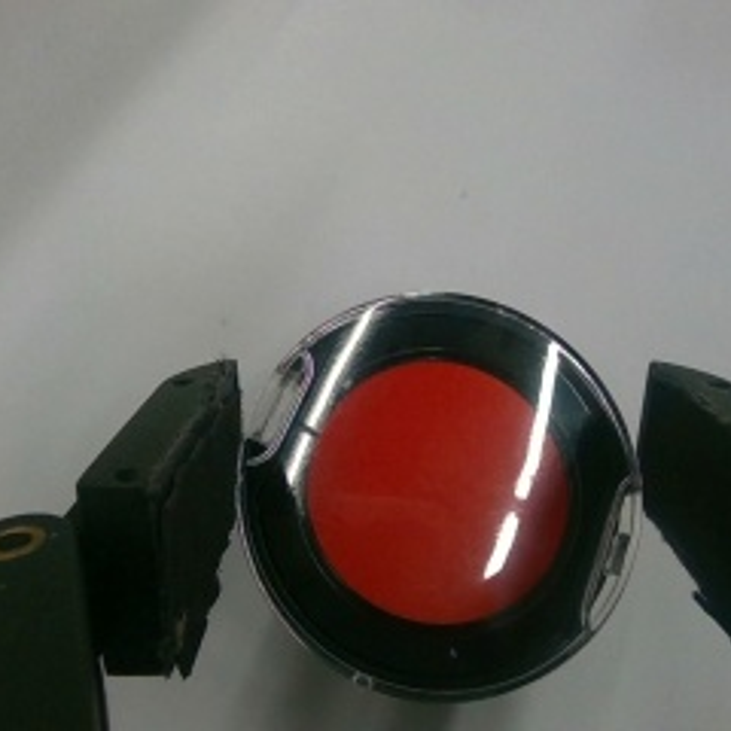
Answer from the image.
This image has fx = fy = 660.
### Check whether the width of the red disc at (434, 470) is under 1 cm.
no

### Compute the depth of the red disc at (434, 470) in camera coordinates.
It's 8.5 cm away.

